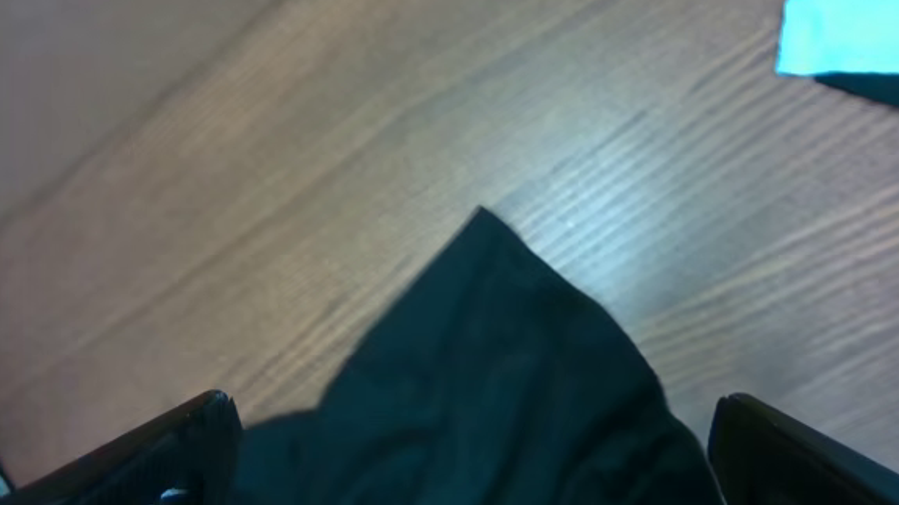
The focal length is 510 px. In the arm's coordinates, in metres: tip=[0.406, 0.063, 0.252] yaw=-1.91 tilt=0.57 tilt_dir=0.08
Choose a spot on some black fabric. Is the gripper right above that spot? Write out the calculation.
Black fabric: at (490, 415)
Going straight down, the gripper lands at: (572, 319)
Offset right in the picture ≈ -0.057 m
Offset up in the picture ≈ -0.068 m
Picture right, in the arm's axes = (cos(yaw), sin(yaw)) = (cos(-1.91), sin(-1.91)) = (-0.333, -0.943)
Picture up, in the arm's axes = (-sin(yaw), cos(yaw)) = (0.943, -0.333)
Move = offset right * picture right + offset up * picture up = -0.057 * (-0.333, -0.943) + (-0.068) * (0.943, -0.333) = (-0.045, 0.076) m
Target = tip + move = (0.406, 0.063) + (-0.045, 0.076) = (0.361, 0.139) m
Length of the move = sqrt((-0.045)^2 + 0.076^2) = 0.088 m
Lined up (within 0.02 m)? 0.088 >= 0.02, so no
